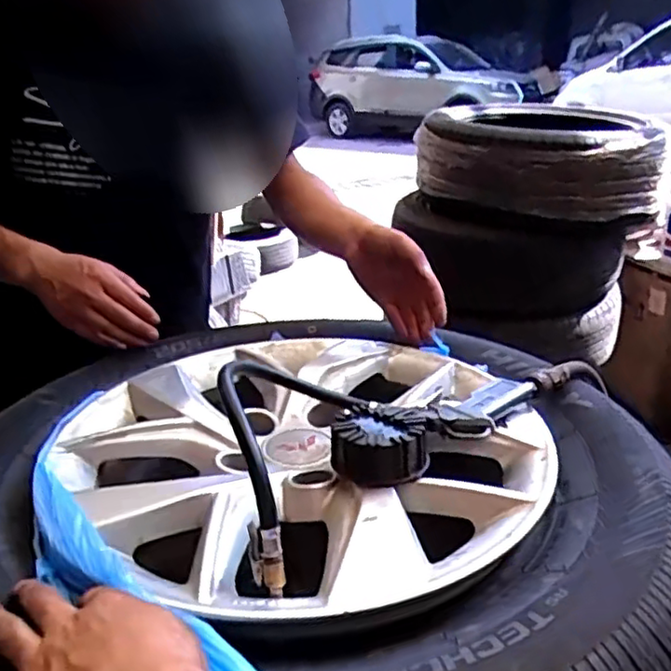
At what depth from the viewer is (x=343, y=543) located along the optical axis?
0.449 meters

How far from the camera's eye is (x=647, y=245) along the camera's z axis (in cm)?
234.3

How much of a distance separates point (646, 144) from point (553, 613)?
1389 mm

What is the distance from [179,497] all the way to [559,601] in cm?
27.6

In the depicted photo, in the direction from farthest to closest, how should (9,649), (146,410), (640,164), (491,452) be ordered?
(640,164), (146,410), (491,452), (9,649)

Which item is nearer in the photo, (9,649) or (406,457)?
(9,649)

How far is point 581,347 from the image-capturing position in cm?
173.2

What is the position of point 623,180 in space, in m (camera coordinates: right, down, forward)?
(0.660, -0.355, 1.510)

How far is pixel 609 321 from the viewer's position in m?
1.784

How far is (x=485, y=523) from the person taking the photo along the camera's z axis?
49.0cm

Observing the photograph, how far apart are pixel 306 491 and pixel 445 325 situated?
33.0 cm

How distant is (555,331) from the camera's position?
5.545 feet

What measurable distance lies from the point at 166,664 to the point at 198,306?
106.9cm

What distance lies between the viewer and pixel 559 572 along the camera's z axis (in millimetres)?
433

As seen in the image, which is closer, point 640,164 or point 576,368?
point 576,368

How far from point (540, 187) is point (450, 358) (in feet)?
2.910

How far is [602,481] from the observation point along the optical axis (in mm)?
529

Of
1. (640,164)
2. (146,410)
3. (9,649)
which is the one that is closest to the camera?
(9,649)

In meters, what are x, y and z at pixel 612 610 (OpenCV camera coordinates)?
(0.165, 0.164, 0.392)

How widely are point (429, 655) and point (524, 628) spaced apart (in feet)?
0.190

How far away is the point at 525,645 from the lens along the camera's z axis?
1.196 ft

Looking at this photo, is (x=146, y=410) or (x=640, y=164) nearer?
(x=146, y=410)

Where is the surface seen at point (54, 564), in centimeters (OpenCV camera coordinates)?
(-19.0, 15.5, 44.2)
